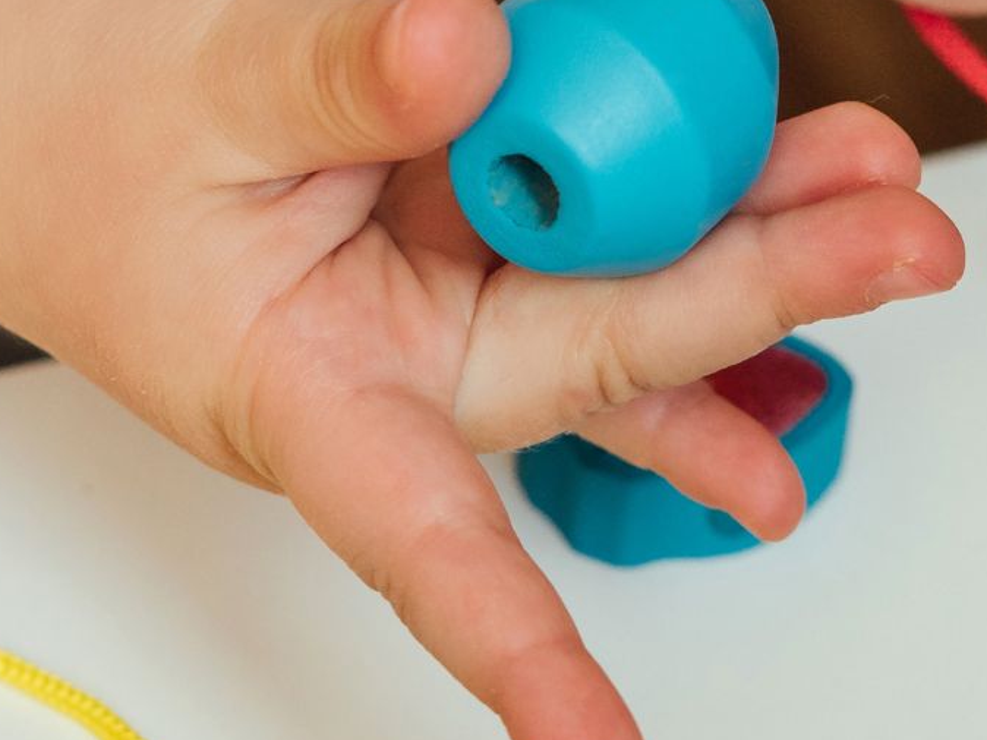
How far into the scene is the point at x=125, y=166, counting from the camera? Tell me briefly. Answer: The scene depth at the point at x=125, y=166 is 32.0 centimeters.
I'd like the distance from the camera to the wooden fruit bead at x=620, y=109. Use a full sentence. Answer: In this image, the depth of the wooden fruit bead at x=620, y=109 is roughly 30.2 centimeters.
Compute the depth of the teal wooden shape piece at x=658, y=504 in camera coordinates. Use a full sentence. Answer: The estimated depth of the teal wooden shape piece at x=658, y=504 from the camera is 34.3 centimeters.
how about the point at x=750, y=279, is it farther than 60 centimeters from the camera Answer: nope
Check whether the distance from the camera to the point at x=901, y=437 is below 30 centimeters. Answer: nope
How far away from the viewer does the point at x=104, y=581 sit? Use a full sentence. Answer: From the lens, the point at x=104, y=581 is about 34.8 centimeters away.
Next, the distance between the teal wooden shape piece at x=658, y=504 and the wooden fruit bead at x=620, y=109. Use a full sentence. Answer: Measured in 3D, the distance from the teal wooden shape piece at x=658, y=504 to the wooden fruit bead at x=620, y=109 is 5.4 centimeters.
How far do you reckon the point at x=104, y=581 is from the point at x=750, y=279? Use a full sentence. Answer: The 3D distance between the point at x=104, y=581 and the point at x=750, y=279 comes to 6.8 centimeters.
